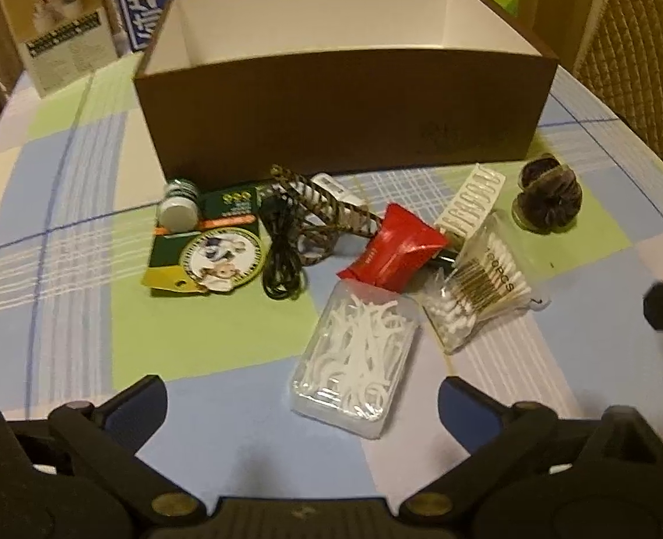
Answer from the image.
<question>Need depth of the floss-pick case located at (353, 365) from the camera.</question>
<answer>24.1 centimeters</answer>
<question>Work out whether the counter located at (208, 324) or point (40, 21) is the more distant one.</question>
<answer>point (40, 21)</answer>
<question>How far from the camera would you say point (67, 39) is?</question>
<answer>45.0 centimeters</answer>
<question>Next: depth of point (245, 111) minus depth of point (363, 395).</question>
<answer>7.5 centimeters</answer>
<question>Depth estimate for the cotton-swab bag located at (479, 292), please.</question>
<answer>26.4 centimeters</answer>
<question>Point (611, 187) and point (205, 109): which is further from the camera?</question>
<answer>point (611, 187)</answer>
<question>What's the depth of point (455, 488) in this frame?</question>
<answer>6.5 centimeters</answer>
